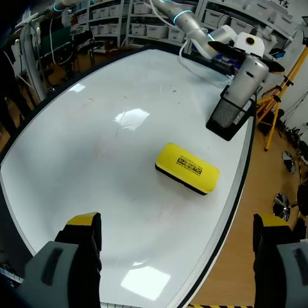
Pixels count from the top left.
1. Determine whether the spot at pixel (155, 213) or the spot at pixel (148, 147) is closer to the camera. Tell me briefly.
The spot at pixel (155, 213), I think.
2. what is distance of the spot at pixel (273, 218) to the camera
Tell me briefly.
The camera is 5.7cm from the spot at pixel (273, 218).
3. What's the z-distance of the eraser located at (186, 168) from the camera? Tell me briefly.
It's 21.9cm away.
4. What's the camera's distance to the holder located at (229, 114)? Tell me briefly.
Its depth is about 24.1cm.
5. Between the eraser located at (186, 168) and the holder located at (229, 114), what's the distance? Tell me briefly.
Around 14.8cm, point to point.
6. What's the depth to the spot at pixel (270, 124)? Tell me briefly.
Its depth is about 133.1cm.
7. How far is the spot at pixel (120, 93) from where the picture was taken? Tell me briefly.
35.2cm or so.
